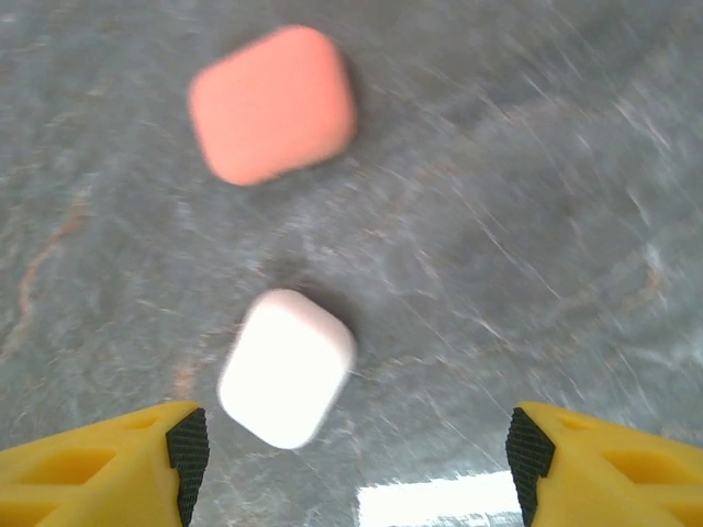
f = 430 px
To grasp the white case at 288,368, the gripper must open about 5 cm.
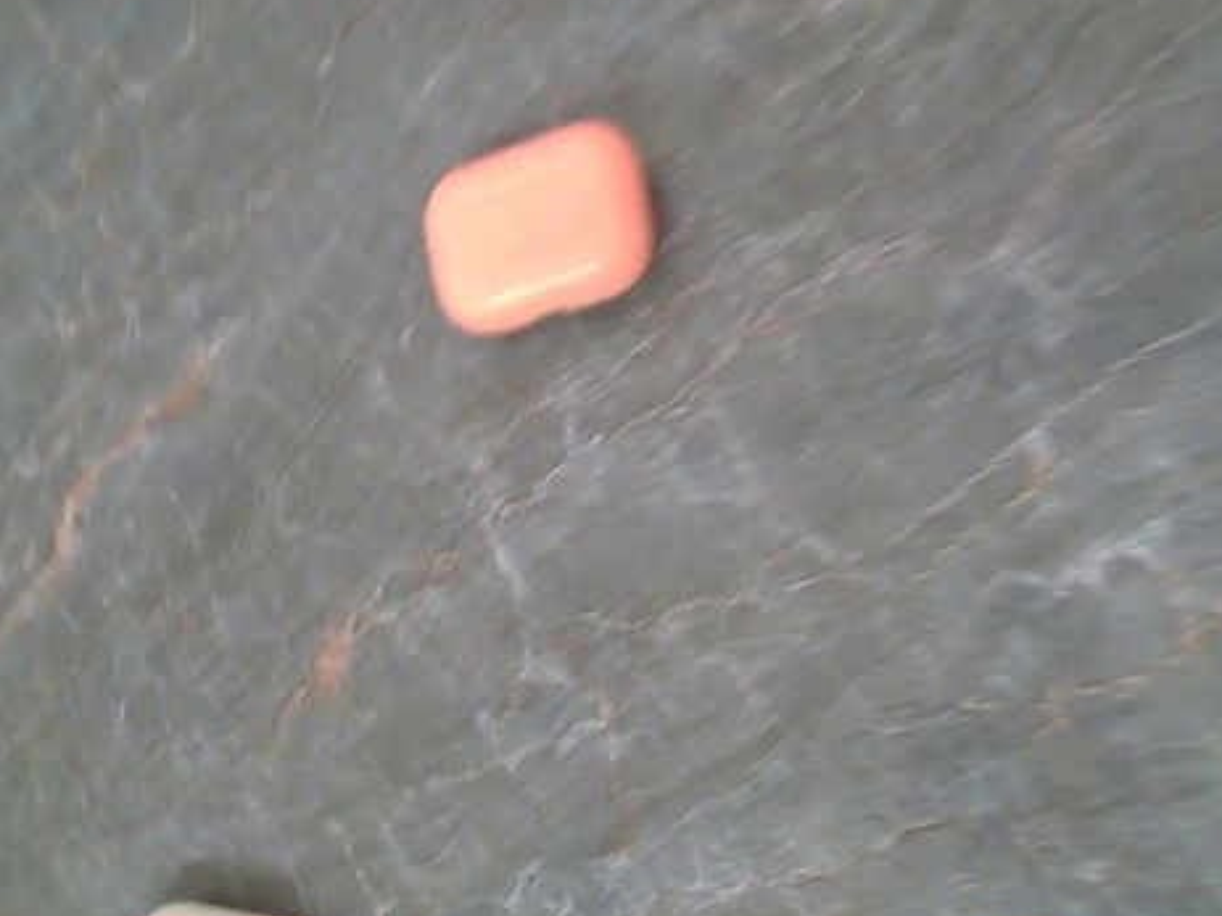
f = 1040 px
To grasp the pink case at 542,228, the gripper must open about 6 cm.
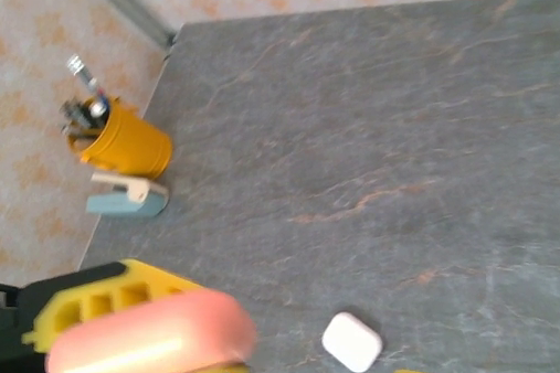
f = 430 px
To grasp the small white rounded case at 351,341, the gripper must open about 6 cm.
